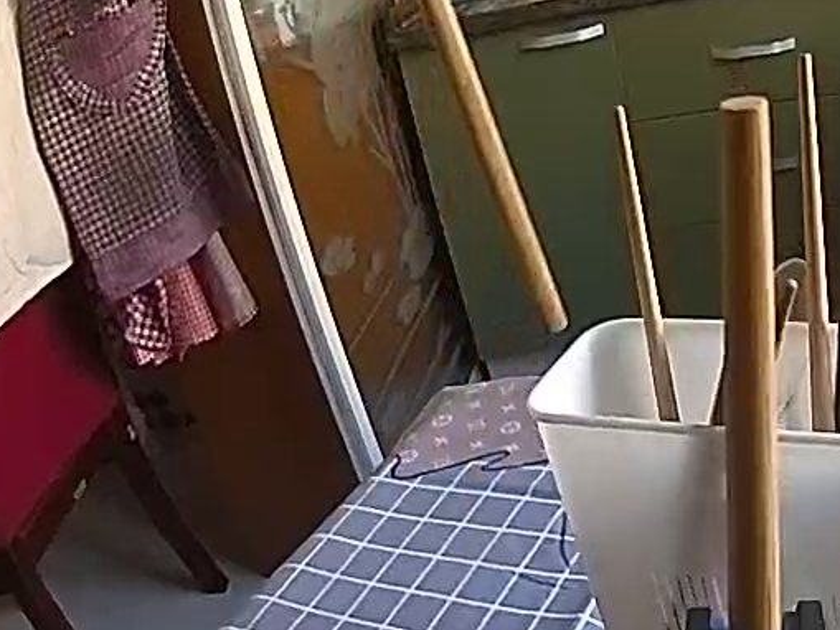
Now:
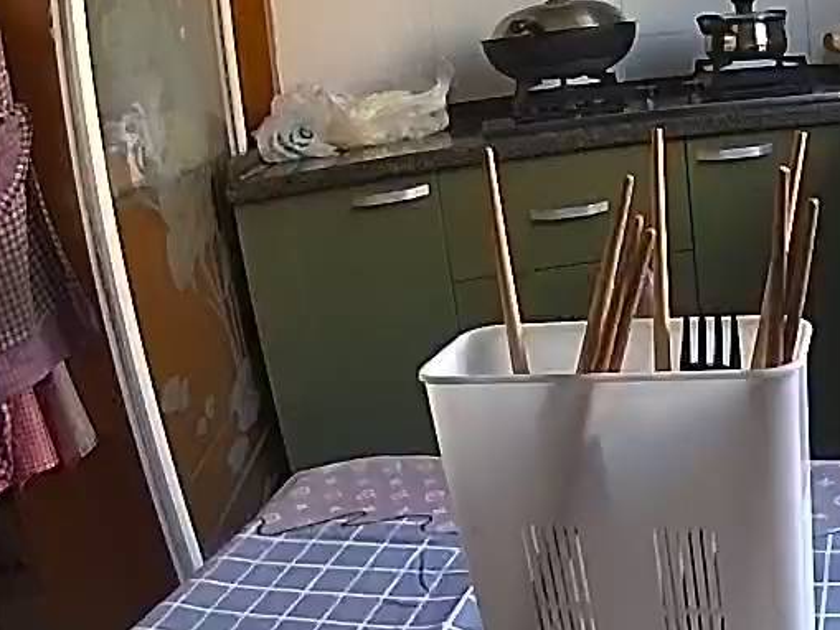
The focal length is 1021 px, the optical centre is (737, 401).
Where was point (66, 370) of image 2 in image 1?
[221, 240]
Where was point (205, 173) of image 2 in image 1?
[364, 21]
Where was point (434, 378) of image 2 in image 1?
[550, 414]
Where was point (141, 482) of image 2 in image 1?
[302, 348]
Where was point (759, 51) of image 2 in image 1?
out of view
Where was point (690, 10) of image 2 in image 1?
out of view
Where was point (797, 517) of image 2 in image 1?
out of view
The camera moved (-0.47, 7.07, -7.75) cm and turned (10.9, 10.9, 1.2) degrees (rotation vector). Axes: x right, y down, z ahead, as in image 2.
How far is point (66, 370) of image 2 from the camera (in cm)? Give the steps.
In image 1: (221, 240)
Lens distortion: too large to triangulate
Depth: about 122.7 cm
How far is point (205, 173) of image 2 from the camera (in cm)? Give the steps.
In image 1: (364, 21)
Lens distortion: too large to triangulate
Depth: about 163.9 cm
